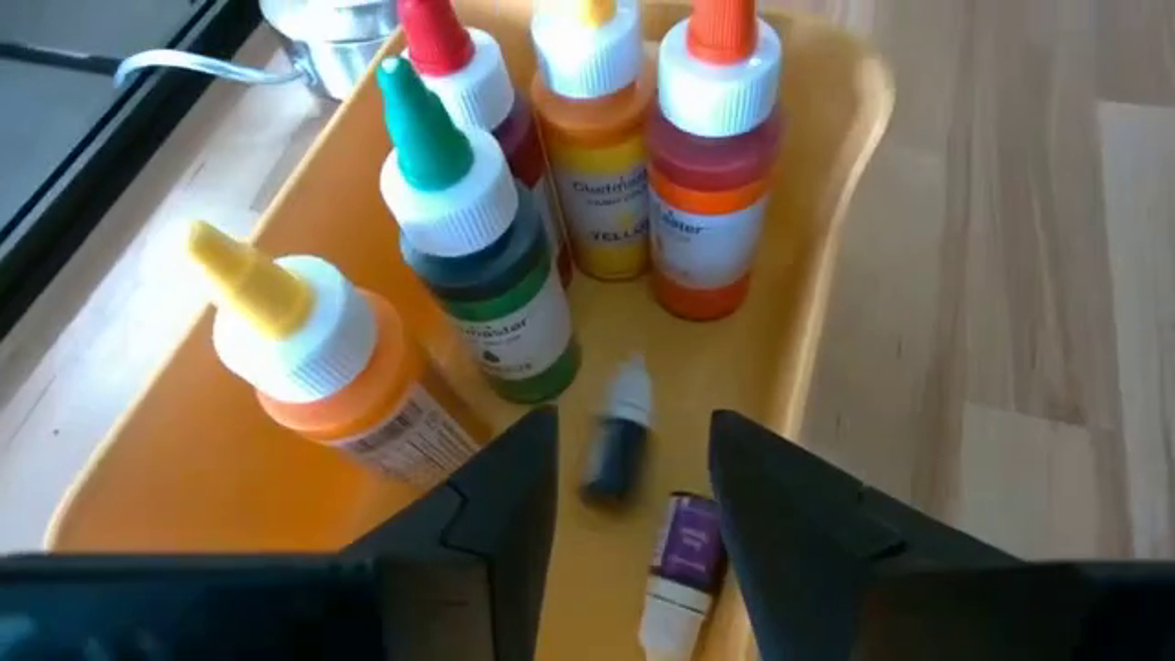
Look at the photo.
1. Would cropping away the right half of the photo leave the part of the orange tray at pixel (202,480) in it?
yes
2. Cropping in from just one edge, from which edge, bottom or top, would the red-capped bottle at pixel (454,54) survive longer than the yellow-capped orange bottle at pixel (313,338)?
bottom
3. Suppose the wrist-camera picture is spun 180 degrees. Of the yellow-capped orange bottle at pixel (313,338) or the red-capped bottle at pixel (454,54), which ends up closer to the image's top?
the yellow-capped orange bottle
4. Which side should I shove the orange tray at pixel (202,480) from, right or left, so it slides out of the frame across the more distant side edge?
left
